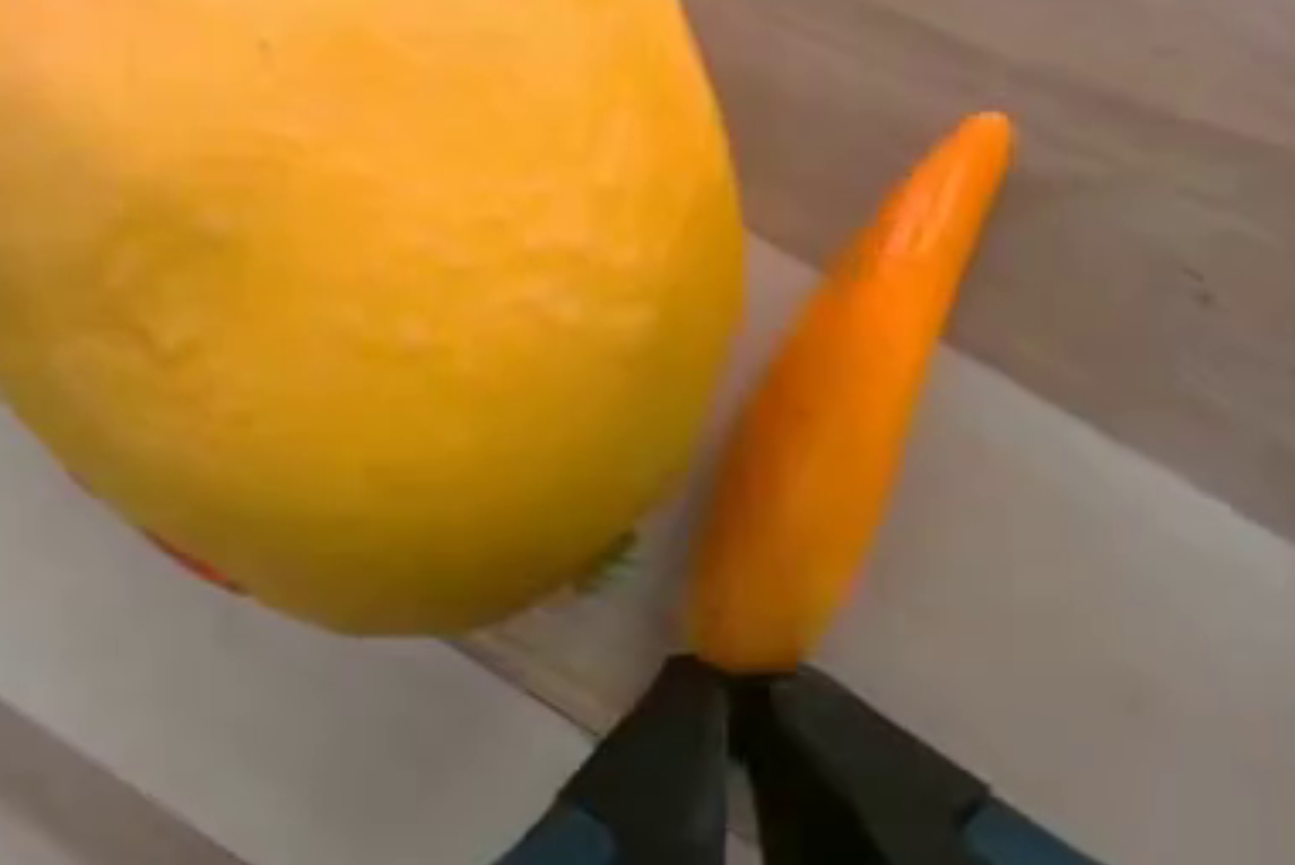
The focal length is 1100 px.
[request] Next: overall length of the small carrot.
A. 9 cm
B. 16 cm
C. 5 cm
D. 3 cm
[reply] C.
[request] I'd like the distance from the camera to the lemon.
A. 6 cm
B. 13 cm
[reply] A.
[request] depth of the small carrot
A. 29 cm
B. 9 cm
C. 14 cm
D. 20 cm
[reply] B.
